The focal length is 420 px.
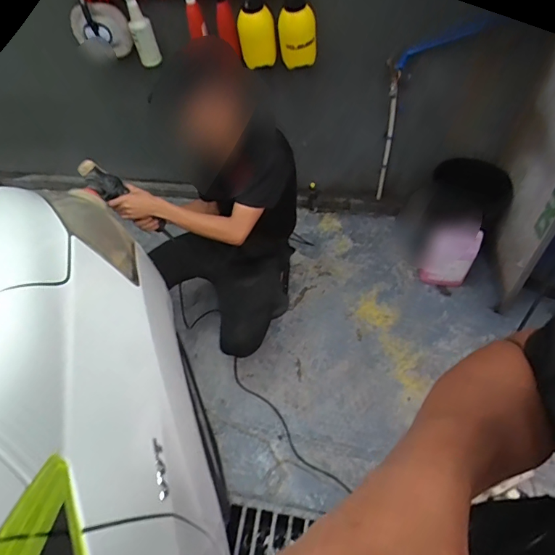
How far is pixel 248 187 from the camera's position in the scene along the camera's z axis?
1.474 m

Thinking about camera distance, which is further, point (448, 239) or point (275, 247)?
point (448, 239)

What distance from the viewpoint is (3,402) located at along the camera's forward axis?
17.51 inches

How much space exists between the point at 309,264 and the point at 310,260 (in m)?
0.019

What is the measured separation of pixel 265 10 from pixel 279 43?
11.4 cm

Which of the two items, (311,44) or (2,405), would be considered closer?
(2,405)

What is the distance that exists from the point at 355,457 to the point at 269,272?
2.453 feet

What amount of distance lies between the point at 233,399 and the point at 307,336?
40.5cm

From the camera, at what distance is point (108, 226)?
3.307 feet

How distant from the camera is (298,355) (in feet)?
5.752

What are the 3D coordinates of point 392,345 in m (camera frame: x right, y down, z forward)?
(0.468, 0.279, 1.741)

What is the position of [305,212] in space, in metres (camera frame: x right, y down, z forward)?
(0.144, -0.341, 2.249)

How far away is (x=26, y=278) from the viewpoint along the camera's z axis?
0.678 metres

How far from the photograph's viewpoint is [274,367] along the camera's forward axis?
5.662ft

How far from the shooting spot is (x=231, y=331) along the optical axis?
4.916ft

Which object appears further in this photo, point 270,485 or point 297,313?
point 297,313

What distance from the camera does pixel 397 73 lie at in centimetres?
149.9

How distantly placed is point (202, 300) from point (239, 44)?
1060 millimetres

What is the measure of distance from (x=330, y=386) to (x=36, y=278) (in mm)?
1237

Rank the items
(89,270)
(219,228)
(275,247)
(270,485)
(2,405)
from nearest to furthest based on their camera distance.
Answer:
(2,405)
(89,270)
(219,228)
(270,485)
(275,247)

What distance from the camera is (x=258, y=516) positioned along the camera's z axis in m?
1.432

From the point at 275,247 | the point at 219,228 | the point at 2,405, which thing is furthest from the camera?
the point at 275,247

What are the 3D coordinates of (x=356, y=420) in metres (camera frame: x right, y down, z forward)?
(0.294, 0.536, 1.590)
